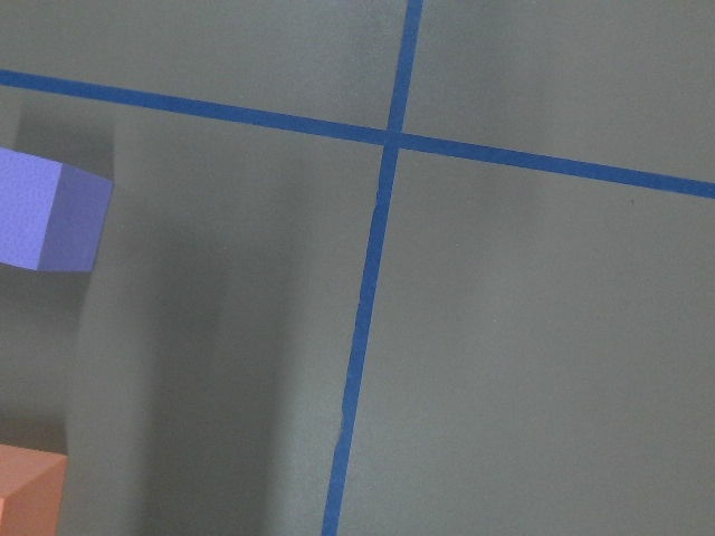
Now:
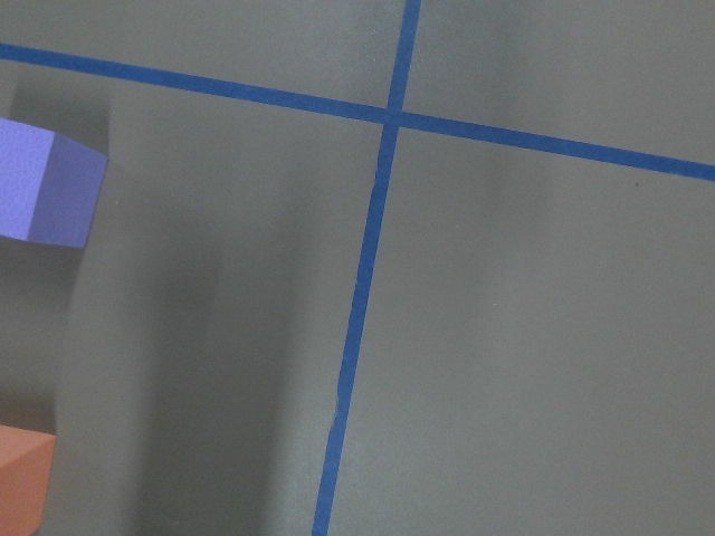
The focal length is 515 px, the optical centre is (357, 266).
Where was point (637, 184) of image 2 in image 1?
[632, 201]
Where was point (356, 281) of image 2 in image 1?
[359, 300]
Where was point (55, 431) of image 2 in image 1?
[66, 451]
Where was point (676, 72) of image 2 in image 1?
[669, 90]
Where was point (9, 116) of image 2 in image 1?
[15, 147]
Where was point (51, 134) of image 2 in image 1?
[60, 165]
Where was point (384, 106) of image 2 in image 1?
[384, 128]
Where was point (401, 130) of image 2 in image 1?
[401, 151]
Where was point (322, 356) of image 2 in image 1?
[327, 374]
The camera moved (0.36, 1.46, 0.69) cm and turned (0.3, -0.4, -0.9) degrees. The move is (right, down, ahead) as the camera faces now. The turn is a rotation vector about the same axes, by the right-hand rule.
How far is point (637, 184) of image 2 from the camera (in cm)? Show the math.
In image 1: (632, 201)
Lens distortion: small
Without the rotation = (632, 201) rotated by (-0.3, 0.4, 0.9) degrees = (637, 208)
Parallax in y = 208 - 184 = 24 px
Pixels from centre = 208 - 266 = -58 px
Depth = (focal length * move down - pixels from centre * move ahead) / parallax = (515 * 1.46 - (-58) * 0.69) / 24 = (751.9 - (-40.02)) / 24 = 791.92 / 24 = 33.0 cm
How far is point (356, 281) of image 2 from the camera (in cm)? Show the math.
In image 1: (359, 300)
Lens distortion: small
Without the rotation = (359, 300) rotated by (-0.3, 0.4, 0.9) degrees = (362, 303)
Parallax in y = 303 - 281 = 22 px
Pixels from centre = 303 - 266 = 37 px
Depth = (focal length * move down - pixels from centre * move ahead) / parallax = (515 * 1.46 - 37 * 0.69) / 22 = (751.9 - 25.53) / 22 = 726.37 / 22 = 33.0 cm
